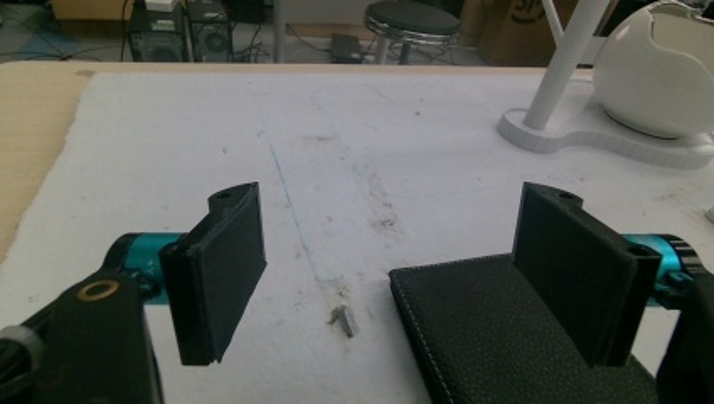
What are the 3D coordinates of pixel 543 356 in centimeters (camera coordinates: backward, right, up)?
(-15.6, 8.0, -6.6)

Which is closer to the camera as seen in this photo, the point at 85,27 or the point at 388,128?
the point at 388,128

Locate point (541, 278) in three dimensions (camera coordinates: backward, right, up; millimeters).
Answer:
(-94, 48, -20)

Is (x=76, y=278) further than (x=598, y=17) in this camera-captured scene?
No

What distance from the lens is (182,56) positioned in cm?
130.3

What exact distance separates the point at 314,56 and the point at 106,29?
1.115m

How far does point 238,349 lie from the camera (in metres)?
0.152

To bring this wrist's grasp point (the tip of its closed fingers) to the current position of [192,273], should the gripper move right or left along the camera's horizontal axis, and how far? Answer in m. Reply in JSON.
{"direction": "left", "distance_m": 0.040}

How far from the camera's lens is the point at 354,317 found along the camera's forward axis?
0.172m

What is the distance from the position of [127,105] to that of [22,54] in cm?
200.3

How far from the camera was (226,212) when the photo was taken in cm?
8.2

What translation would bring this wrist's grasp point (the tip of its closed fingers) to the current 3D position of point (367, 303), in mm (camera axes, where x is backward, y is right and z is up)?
(-65, -4, -42)

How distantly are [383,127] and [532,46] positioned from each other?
2.608 m

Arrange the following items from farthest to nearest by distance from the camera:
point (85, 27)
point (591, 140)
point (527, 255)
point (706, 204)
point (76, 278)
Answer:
point (85, 27), point (591, 140), point (706, 204), point (76, 278), point (527, 255)

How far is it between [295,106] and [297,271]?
7.16 inches

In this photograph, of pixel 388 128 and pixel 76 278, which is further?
pixel 388 128

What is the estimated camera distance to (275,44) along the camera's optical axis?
173.4 centimetres

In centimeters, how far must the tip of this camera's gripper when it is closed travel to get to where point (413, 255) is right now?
9.9

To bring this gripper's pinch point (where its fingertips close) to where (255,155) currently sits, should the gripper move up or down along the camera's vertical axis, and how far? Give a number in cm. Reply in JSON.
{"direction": "up", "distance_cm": 4.0}

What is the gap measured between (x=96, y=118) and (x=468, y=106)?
327mm

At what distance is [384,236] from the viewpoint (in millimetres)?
216

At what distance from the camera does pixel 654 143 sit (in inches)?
13.39

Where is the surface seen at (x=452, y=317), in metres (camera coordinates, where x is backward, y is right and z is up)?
(-0.167, 0.043, -0.053)

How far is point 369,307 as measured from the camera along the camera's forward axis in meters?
0.177

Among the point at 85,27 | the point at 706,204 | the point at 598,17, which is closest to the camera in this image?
the point at 598,17

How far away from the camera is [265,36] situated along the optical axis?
2.129 m

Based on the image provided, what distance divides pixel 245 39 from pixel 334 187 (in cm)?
213.0
